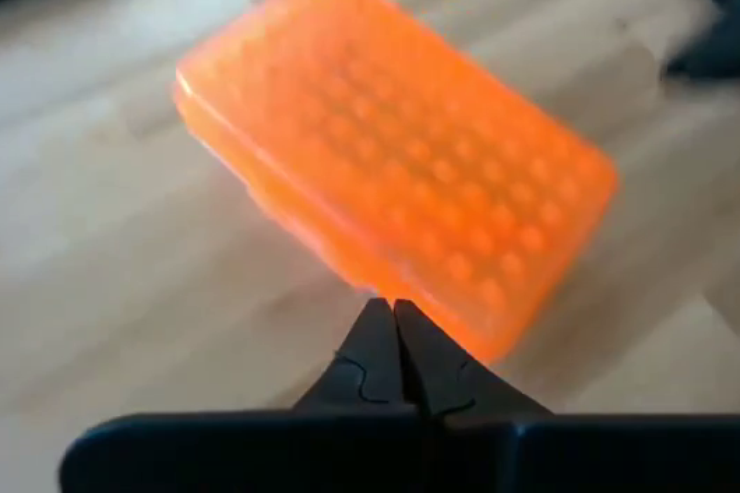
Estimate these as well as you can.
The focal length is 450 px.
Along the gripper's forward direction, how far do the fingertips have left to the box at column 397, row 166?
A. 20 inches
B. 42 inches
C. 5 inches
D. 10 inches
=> C.
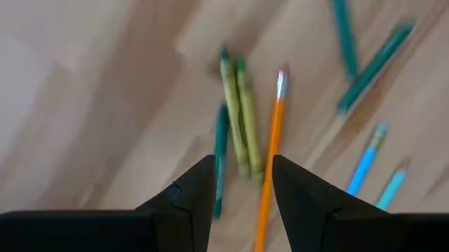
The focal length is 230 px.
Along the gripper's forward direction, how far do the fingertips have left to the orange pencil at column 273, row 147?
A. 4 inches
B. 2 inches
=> B.
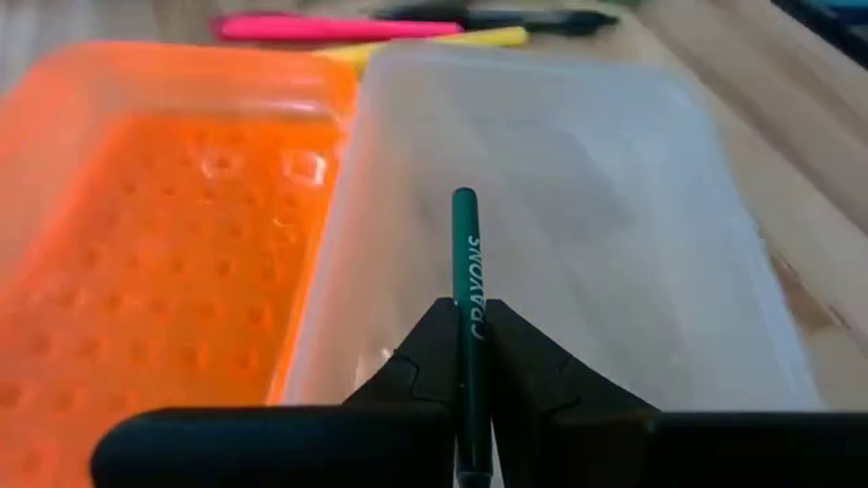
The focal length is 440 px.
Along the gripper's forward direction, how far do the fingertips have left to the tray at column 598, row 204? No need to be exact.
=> 4 inches
